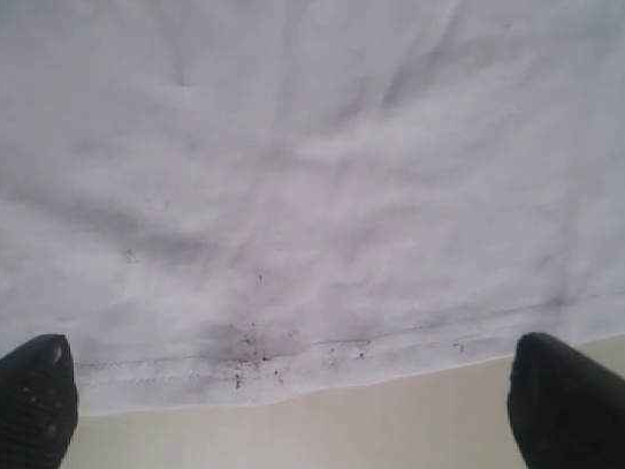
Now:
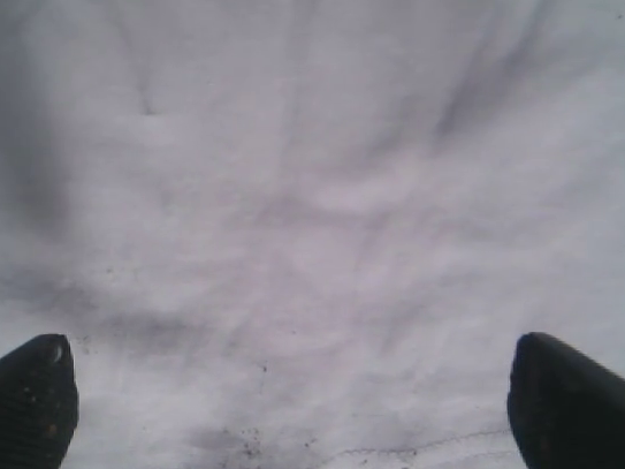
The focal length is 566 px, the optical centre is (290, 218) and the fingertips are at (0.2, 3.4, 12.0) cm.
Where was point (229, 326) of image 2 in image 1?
[235, 244]
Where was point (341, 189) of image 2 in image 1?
[316, 143]
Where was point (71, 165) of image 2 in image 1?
[124, 122]
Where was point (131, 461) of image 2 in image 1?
[158, 349]
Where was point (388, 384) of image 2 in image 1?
[349, 289]
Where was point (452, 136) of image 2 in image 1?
[394, 107]
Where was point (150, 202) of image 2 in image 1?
[179, 150]
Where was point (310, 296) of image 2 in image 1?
[293, 222]
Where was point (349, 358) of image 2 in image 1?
[321, 270]
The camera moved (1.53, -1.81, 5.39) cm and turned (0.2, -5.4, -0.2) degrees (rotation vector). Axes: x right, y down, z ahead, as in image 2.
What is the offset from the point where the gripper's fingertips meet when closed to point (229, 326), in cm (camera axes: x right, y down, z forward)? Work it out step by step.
Same point in image 1: (235, 244)
Lens distortion: small
Without the rotation = (235, 244) rotated by (-0.2, 5.4, 0.2) degrees = (288, 246)
Disparity in y = 246 - 326 = -80 px
Pixels from centre = 246 - 218 = 28 px
Depth = (focal length · move down - pixels from centre · move ahead) / disparity = (566 · (-1.81) - 28 · 5.39) / (-80) = (-1024.46 - 150.92) / (-80) = -1175.38 / (-80) = 14.7 cm
Right of the camera = (x - centre x) · depth / focal length = (229 - 290) · 14.7 / 566 = -1.6 cm
Down from the camera = (y - centre y) · depth / focal length = (326 - 218) · 14.7 / 566 = 2.8 cm
From the fingertips = (right, down, depth) - fingertips = (-1.6, 2.8, 14.7) - (0.2, 3.4, 12.0) = (-1.8, -0.6, 2.7) cm
Between the fingers? no
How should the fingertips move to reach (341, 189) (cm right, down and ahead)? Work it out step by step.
Same point in image 1: (316, 143)
Lens distortion: small
Without the rotation = (316, 143) rotated by (-0.2, 5.4, 0.2) degrees = (370, 145)
Disparity in y = 145 - 189 = -44 px
Pixels from centre = 145 - 218 = -73 px
Depth = (focal length · move down - pixels from centre · move ahead) / disparity = (566 · (-1.81) - (-73) · 5.39) / (-44) = (-1024.46 - (-393.47)) / (-44) = -630.99 / (-44) = 14.3 cm
Right of the camera = (x - centre x) · depth / focal length = (341 - 290) · 14.3 / 566 = 1.3 cm
Down from the camera = (y - centre y) · depth / focal length = (189 - 218) · 14.3 / 566 = -0.7 cm
From the fingertips = (right, down, depth) - fingertips = (1.3, -0.7, 14.3) - (0.2, 3.4, 12.0) = (1.1, -4.1, 2.3) cm
Between the fingers? no
